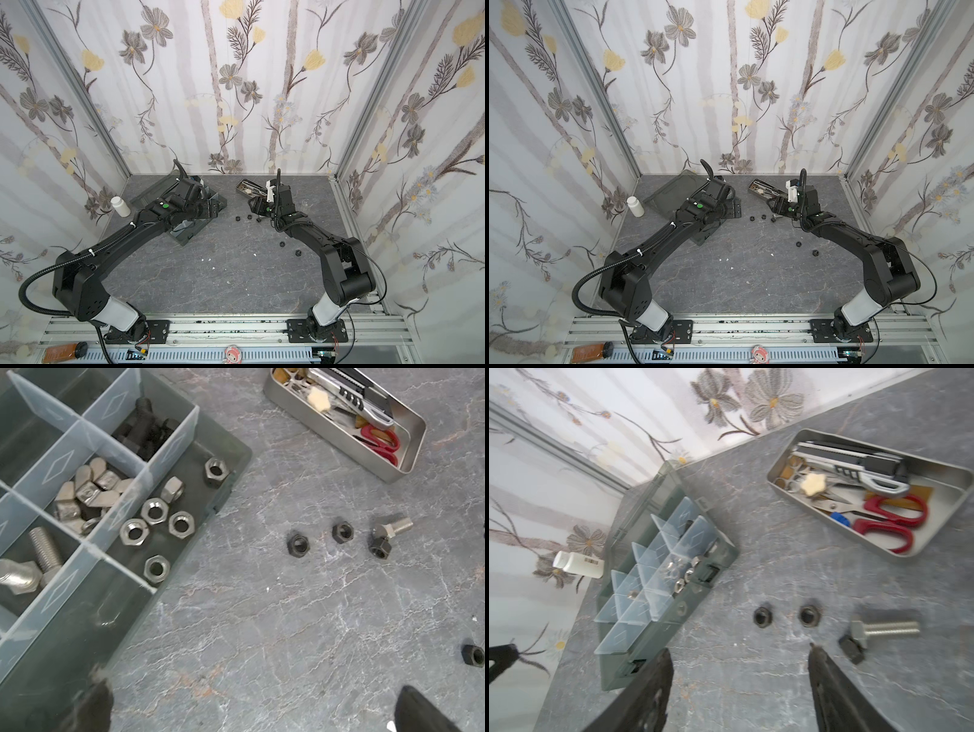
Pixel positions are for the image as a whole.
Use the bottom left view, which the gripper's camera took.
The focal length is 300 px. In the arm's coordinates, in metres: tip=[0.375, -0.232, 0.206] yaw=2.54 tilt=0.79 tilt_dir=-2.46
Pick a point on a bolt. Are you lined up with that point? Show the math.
Bolt: at (394, 526)
Where the gripper would land if lowered vertically: (190, 648)
Gap right in the picture ≈ 0.221 m
Gap up in the picture ≈ 0.119 m
Picture right, in the arm's axes = (cos(yaw), sin(yaw)) = (cos(2.54), sin(2.54)) = (-0.824, 0.566)
Picture up, in the arm's axes = (-sin(yaw), cos(yaw)) = (-0.566, -0.824)
Move = gap right × picture right + gap up × picture up = 0.221 × (-0.824, 0.566) + 0.119 × (-0.566, -0.824) = (-0.249, 0.027) m
Goal = tip + move = (0.375, -0.232) + (-0.249, 0.027) = (0.126, -0.205) m
Length of the move = √((-0.249)² + 0.027²) = 0.250 m
Lined up (within 0.02 m)? 0.250 ≥ 0.02, so no
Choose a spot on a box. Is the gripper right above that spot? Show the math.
Box: at (90, 633)
Where the gripper would land if lowered vertically: (190, 648)
Gap right in the picture ≈ -0.085 m
Gap up in the picture ≈ 0.013 m
Picture right, in the arm's axes = (cos(yaw), sin(yaw)) = (cos(2.54), sin(2.54)) = (-0.824, 0.566)
Picture up, in the arm's axes = (-sin(yaw), cos(yaw)) = (-0.566, -0.824)
Move = gap right × picture right + gap up × picture up = -0.085 × (-0.824, 0.566) + 0.013 × (-0.566, -0.824) = (0.063, -0.059) m
Goal = tip + move = (0.375, -0.232) + (0.063, -0.059) = (0.438, -0.291) m
Length of the move = √(0.063² + (-0.059)²) = 0.086 m
Lined up (within 0.02 m)? 0.086 ≥ 0.02, so no
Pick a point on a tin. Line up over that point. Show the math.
Tin: at (416, 441)
Where the gripper would land if lowered vertically: (190, 648)
Gap right in the picture ≈ 0.266 m
Gap up in the picture ≈ 0.225 m
Picture right, in the arm's axes = (cos(yaw), sin(yaw)) = (cos(2.54), sin(2.54)) = (-0.824, 0.566)
Picture up, in the arm's axes = (-sin(yaw), cos(yaw)) = (-0.566, -0.824)
Move = gap right × picture right + gap up × picture up = 0.266 × (-0.824, 0.566) + 0.225 × (-0.566, -0.824) = (-0.347, -0.035) m
Goal = tip + move = (0.375, -0.232) + (-0.347, -0.035) = (0.028, -0.267) m
Length of the move = √((-0.347)² + (-0.035)²) = 0.349 m
Lined up before moving (within 0.02 m)? 0.349 ≥ 0.02, so no
